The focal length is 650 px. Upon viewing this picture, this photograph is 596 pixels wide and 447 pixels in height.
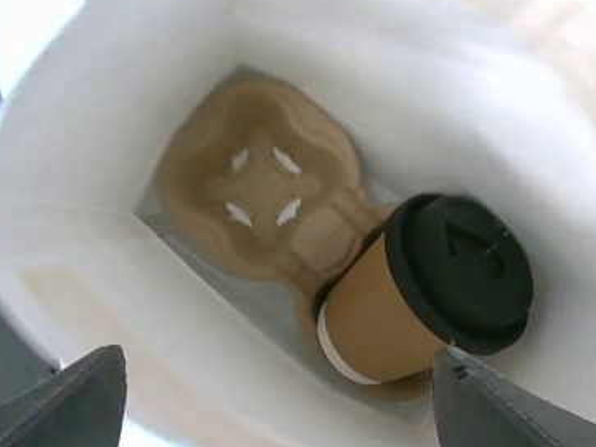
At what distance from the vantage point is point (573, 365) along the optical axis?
0.290 m

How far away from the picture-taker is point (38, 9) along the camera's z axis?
425 millimetres

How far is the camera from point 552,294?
0.328 metres

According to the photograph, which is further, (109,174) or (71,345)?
(109,174)

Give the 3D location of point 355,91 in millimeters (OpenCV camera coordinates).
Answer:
(29, -65, 330)

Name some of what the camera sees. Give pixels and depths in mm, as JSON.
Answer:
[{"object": "coffee cup", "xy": [375, 319], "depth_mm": 341}, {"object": "tan pulp carrier", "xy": [251, 198], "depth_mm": 412}, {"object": "black lid", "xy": [461, 271], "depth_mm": 323}]

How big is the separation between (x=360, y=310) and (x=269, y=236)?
8.8 cm

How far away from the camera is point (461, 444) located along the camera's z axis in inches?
4.77

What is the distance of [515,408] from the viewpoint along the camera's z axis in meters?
0.100

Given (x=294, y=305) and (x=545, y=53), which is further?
(x=294, y=305)

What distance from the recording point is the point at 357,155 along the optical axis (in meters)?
0.395

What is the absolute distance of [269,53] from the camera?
34.7 cm

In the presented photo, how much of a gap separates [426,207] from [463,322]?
62 millimetres

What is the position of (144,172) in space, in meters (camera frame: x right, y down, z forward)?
(-0.086, -0.028, 0.364)

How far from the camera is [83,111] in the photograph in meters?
0.241

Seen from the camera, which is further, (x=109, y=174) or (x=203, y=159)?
(x=203, y=159)

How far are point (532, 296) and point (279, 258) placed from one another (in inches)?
5.63
